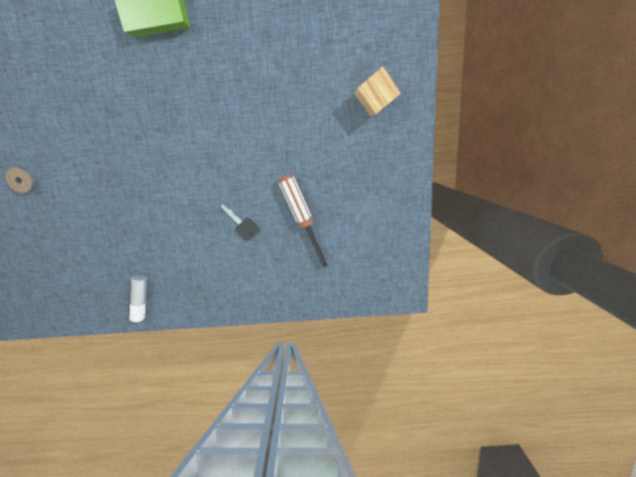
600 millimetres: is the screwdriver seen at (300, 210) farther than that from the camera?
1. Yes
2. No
2. No
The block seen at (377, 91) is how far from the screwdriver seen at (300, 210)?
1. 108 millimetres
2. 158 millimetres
2. 158 millimetres
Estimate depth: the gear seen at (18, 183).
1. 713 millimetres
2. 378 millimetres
2. 378 millimetres
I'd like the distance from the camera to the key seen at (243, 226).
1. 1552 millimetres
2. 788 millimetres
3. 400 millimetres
3. 400 millimetres
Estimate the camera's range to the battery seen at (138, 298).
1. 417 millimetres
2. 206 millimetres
1. 417 millimetres
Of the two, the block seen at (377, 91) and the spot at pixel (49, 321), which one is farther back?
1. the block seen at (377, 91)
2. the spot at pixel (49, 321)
2. the spot at pixel (49, 321)
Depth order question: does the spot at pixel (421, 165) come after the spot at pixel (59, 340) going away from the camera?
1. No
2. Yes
1. No
